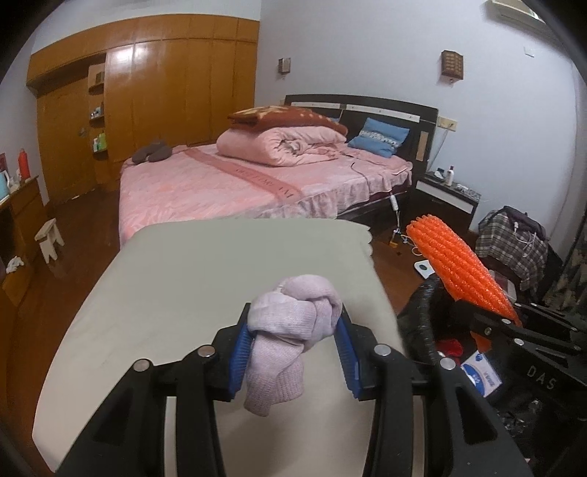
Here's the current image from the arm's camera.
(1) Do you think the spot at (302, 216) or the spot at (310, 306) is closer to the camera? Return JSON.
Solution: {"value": "spot at (310, 306)"}
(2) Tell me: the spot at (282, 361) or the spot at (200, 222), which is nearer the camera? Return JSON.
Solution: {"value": "spot at (282, 361)"}
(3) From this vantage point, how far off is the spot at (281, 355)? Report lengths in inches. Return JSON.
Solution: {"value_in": 4}
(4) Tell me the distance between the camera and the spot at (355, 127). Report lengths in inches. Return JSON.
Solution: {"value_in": 75}
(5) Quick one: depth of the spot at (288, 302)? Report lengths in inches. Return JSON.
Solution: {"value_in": 4}
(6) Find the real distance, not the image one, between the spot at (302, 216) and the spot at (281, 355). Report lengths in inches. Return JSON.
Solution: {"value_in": 36}
